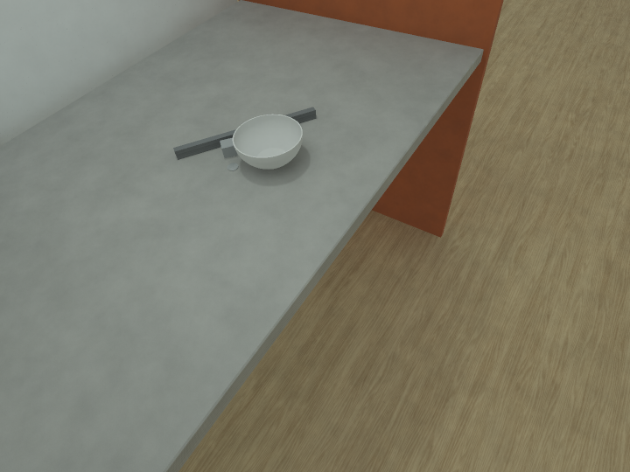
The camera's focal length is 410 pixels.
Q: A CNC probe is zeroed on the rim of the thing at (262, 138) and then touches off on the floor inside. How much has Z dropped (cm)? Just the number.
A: 5
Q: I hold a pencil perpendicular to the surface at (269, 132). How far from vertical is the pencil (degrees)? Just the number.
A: 55
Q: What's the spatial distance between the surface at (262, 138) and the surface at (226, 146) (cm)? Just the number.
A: 6
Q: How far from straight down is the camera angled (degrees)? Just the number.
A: 40
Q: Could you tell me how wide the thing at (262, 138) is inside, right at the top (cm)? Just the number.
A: 11
